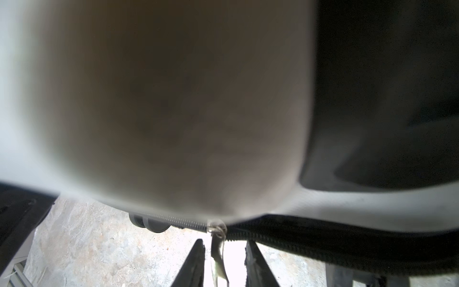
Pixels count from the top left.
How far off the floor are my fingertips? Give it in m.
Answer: I'd estimate 0.128m.
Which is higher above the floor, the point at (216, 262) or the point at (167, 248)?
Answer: It's the point at (216, 262).
